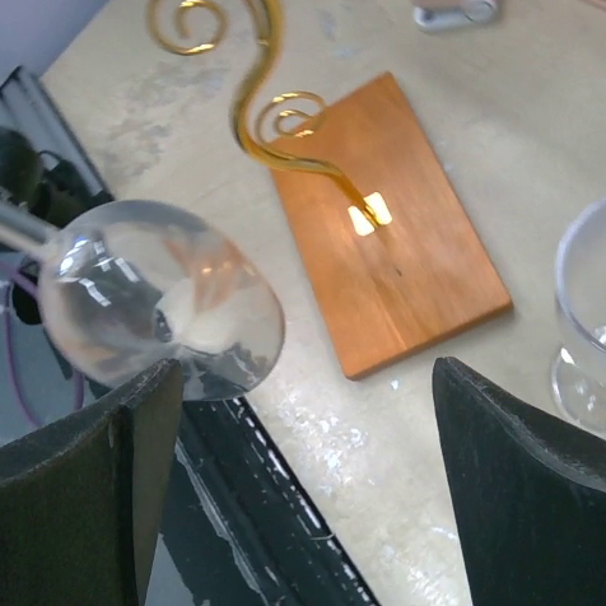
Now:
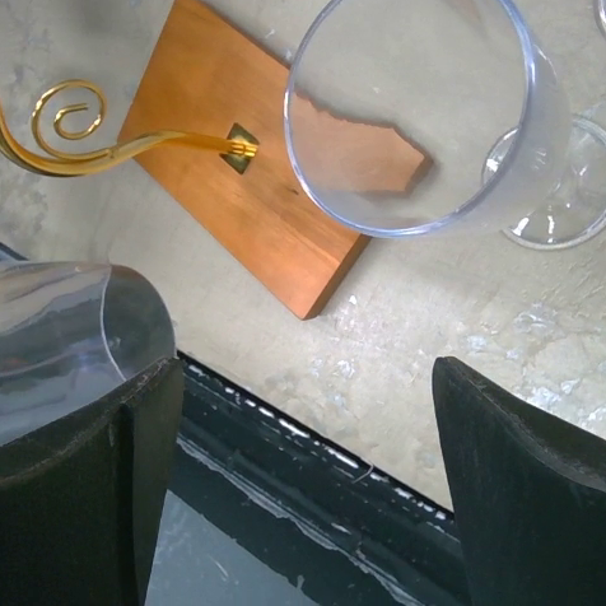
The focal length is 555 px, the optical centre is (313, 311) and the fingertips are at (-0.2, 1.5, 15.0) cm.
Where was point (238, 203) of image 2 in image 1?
[344, 253]
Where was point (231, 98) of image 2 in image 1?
[384, 172]
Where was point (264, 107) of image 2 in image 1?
[409, 194]
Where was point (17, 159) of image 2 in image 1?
[235, 127]
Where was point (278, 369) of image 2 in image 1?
[293, 407]
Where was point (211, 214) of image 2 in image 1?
[314, 249]
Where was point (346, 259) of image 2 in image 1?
[413, 348]
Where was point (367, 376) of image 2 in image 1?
[372, 453]
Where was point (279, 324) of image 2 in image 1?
[317, 369]
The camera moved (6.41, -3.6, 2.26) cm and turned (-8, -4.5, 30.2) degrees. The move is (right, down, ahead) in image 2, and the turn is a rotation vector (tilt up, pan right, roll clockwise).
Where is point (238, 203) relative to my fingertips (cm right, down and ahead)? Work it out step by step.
Match in image 1: (344, 253)
Lens distortion: small
With the camera's turn undone = (344, 253) rotated by (8, 4.5, -30.2) degrees = (332, 157)
Shift in x = 332 - 238 = 94 px
Pixels from centre = 332 - 313 = 19 px
Depth = (focal length × move right - pixels from centre × move ahead) / shift = (555 × 6.41 - 19 × 2.26) / 94 = (3557.55 - 42.94) / 94 = 3514.61 / 94 = 37.4 cm
Right of the camera = (x - centre x) × depth / focal length = (238 - 313) × 37.4 / 555 = -5.1 cm
Down from the camera = (y - centre y) × depth / focal length = (203 - 311) × 37.4 / 555 = -7.3 cm
From the fingertips = (right, down, depth) - fingertips = (-5.1, -7.3, 37.4) - (-0.2, 1.5, 15.0) = (-4.9, -8.8, 22.4) cm
Would the fingertips close on that exact spot? no
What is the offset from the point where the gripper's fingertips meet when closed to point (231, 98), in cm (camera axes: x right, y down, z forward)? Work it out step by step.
Match in image 1: (384, 172)
Lens distortion: small
With the camera's turn undone = (384, 172) rotated by (8, 4.5, -30.2) degrees = (326, 58)
Shift in x = 326 - 231 = 95 px
Pixels from centre = 326 - 313 = 13 px
Depth = (focal length × move right - pixels from centre × move ahead) / shift = (555 × 6.41 - 13 × 2.26) / 95 = (3557.55 - 29.38) / 95 = 3528.17 / 95 = 37.1 cm
Right of the camera = (x - centre x) × depth / focal length = (231 - 313) × 37.1 / 555 = -5.5 cm
Down from the camera = (y - centre y) × depth / focal length = (98 - 311) × 37.1 / 555 = -14.2 cm
From the fingertips = (right, down, depth) - fingertips = (-5.5, -14.2, 37.1) - (-0.2, 1.5, 15.0) = (-5.3, -15.7, 22.1) cm
Would the fingertips close on that exact spot? no
